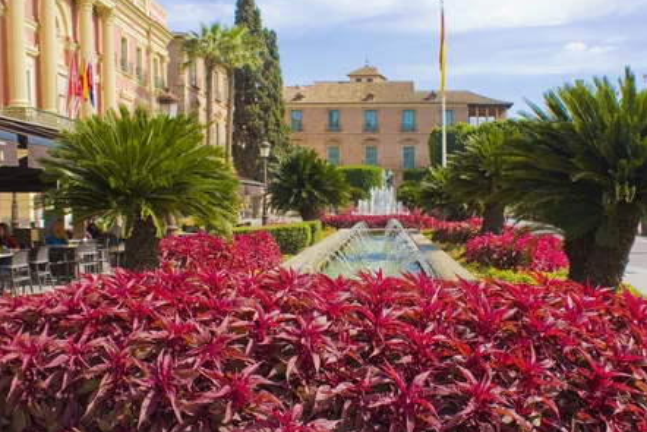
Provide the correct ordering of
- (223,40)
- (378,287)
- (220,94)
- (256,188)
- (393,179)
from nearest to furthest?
(378,287)
(256,188)
(223,40)
(220,94)
(393,179)

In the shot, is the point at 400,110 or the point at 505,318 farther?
the point at 400,110

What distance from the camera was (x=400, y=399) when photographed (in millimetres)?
2822

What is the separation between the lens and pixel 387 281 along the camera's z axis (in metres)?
3.71

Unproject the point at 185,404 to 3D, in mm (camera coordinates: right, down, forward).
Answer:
(-542, 740, 2839)

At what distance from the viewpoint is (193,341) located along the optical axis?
307 cm

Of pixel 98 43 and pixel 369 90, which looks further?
pixel 369 90

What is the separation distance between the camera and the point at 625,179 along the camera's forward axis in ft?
19.9

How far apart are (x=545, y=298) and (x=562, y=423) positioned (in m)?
0.81

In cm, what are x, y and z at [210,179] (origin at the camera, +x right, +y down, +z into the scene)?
(-130, -42, 823)

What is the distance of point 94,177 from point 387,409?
568 cm

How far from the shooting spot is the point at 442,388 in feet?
9.32

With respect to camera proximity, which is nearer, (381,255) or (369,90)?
(381,255)

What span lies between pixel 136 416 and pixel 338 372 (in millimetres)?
839

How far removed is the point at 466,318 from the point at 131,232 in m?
5.33

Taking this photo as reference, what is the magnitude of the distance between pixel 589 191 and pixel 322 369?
4.19 metres

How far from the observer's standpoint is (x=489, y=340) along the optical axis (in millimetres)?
3158

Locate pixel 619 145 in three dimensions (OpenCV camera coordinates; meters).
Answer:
(2.63, -0.62, 6.26)

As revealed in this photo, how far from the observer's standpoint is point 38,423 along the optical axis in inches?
123

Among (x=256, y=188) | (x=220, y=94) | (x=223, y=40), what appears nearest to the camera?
(x=256, y=188)

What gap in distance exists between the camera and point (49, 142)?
1032 centimetres

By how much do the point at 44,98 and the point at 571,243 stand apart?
92.5 feet

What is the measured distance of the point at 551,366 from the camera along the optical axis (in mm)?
3030
